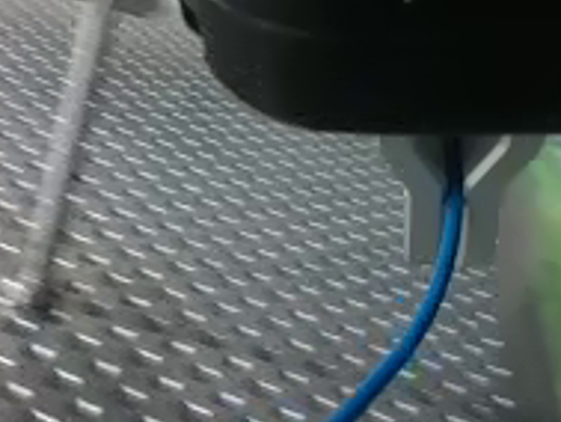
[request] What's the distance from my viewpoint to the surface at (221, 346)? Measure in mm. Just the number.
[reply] 315
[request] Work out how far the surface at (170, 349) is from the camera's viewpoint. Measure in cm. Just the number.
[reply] 31
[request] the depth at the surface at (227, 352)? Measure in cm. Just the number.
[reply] 31
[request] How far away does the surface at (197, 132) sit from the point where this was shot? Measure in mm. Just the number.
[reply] 475
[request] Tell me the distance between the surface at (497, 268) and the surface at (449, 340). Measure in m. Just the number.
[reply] 0.09
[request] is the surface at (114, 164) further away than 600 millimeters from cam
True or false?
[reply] False
